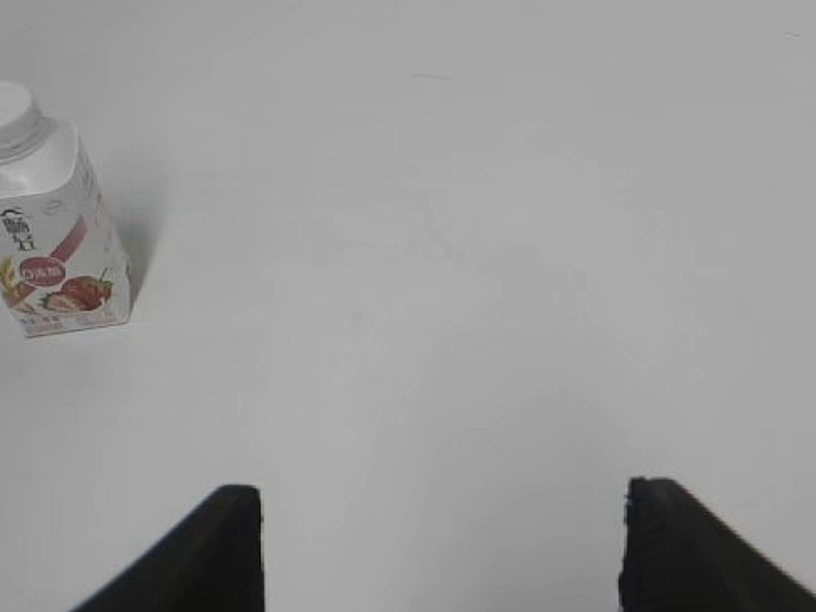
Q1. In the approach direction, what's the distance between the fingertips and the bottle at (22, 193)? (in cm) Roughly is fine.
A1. 26

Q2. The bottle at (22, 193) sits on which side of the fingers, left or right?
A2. left

